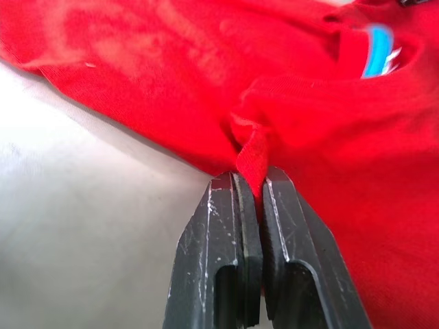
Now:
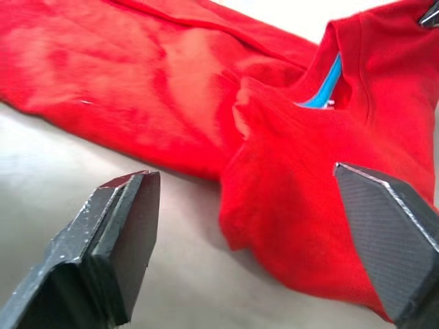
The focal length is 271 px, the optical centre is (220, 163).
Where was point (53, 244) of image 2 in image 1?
on the gripper
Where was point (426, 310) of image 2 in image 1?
on the gripper
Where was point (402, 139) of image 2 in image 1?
out of view
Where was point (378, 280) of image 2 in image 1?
on the gripper
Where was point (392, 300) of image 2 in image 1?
on the gripper
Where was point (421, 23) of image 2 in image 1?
out of view
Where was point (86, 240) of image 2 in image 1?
on the gripper
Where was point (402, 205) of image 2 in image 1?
on the gripper
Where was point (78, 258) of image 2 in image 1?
on the gripper
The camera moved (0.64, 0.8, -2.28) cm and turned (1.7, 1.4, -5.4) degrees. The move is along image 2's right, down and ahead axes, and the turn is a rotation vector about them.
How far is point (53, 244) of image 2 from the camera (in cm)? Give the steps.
Same point in image 1: it moves with the camera, so can't triangulate
Depth ≈ 6.1 cm
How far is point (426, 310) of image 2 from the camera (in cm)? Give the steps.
Same point in image 1: it moves with the camera, so can't triangulate
Depth ≈ 6.1 cm
